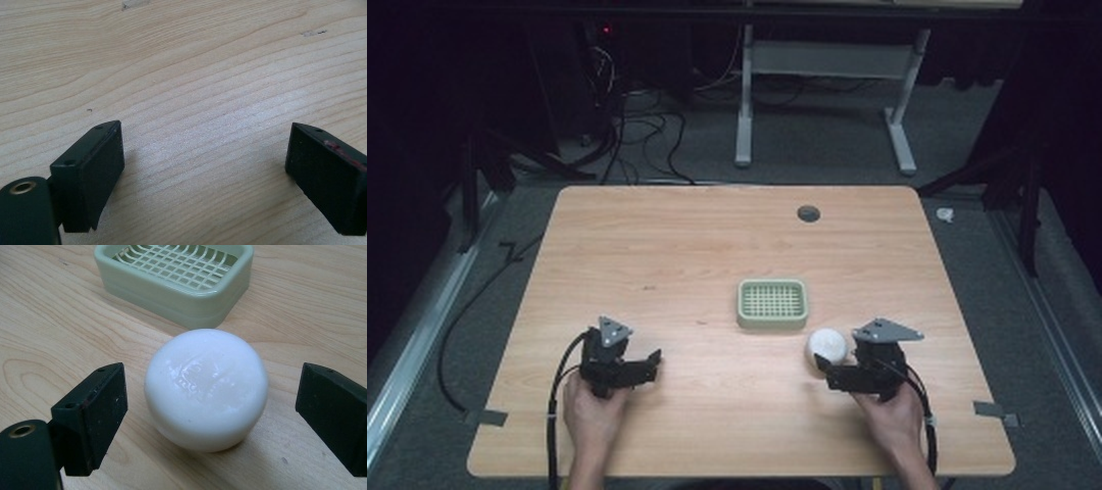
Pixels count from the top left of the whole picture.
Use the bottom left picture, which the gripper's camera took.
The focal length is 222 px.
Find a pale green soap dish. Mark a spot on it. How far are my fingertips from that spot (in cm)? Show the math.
Where the fingertips would meet: at (210, 384), depth ≈ 11.2 cm
Pale green soap dish: at (182, 275), depth ≈ 18.6 cm
Forward = object depth - fingertip depth = 18.6 - 11.2 = 7.4 cm
Right of the fingertips ≈ -1.8 cm
Down from the fingertips ≈ -8.6 cm
Straight-line distance = √(forward² + right² + down²) = √(7.4² + (-1.8)² + (-8.6)²) = 11.5 cm
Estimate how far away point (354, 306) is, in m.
0.183
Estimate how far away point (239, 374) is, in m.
0.109
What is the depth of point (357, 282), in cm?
20.0
